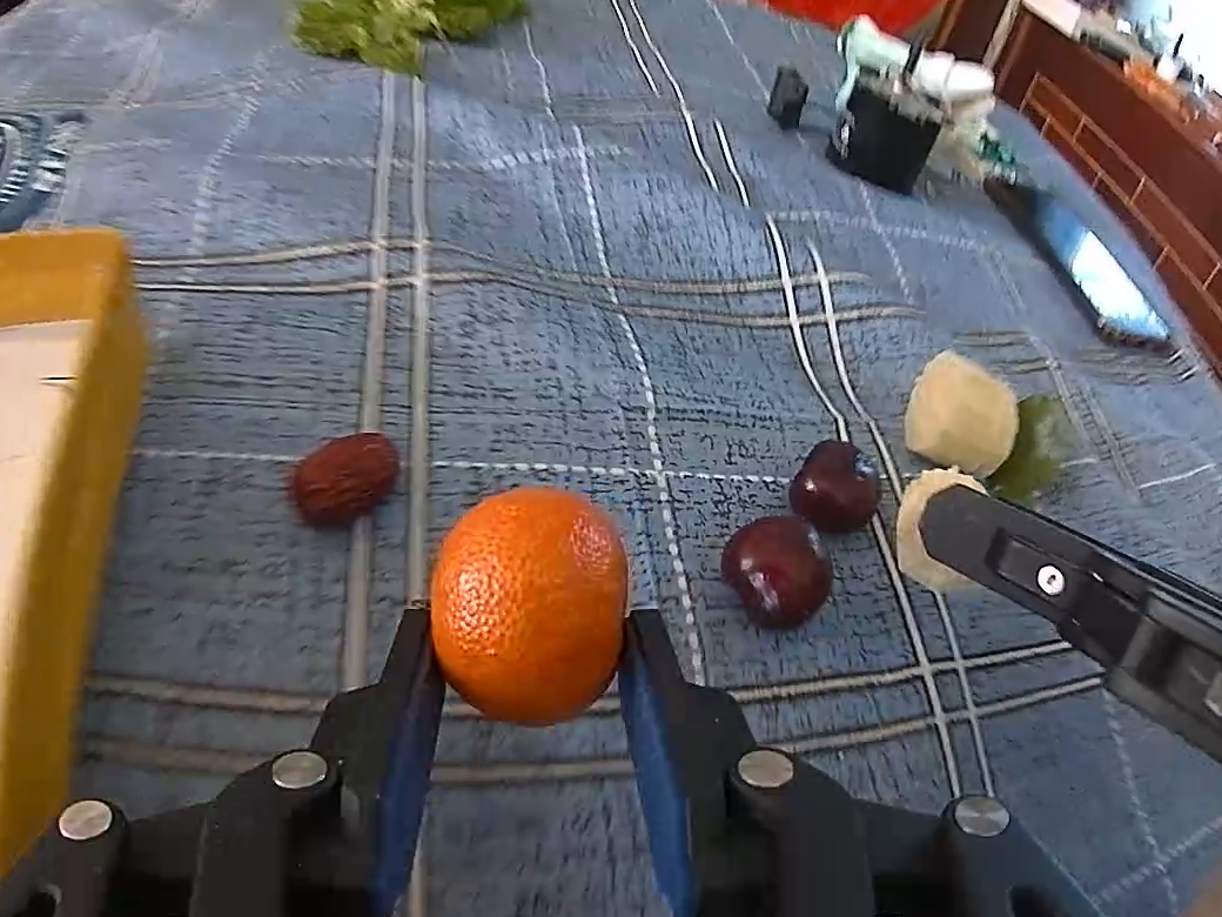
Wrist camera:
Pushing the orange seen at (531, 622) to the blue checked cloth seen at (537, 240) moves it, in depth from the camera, farther
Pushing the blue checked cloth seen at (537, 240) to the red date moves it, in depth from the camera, closer
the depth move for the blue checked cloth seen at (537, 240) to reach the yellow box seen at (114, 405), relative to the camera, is closer
